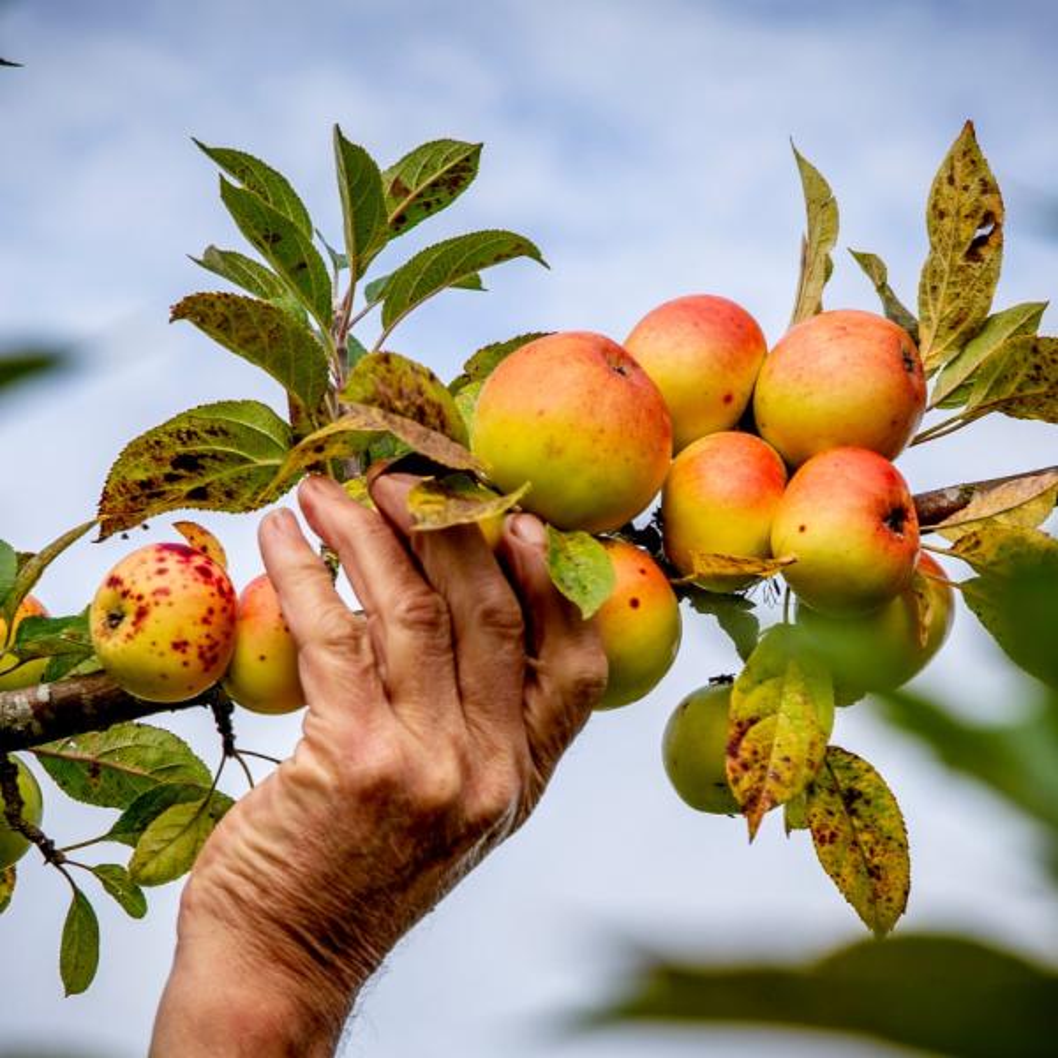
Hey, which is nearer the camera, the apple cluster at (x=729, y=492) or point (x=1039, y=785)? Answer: point (x=1039, y=785)
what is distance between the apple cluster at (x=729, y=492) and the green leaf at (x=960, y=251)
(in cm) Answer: 13.7 cm
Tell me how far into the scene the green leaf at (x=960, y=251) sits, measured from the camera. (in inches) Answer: 28.9 in
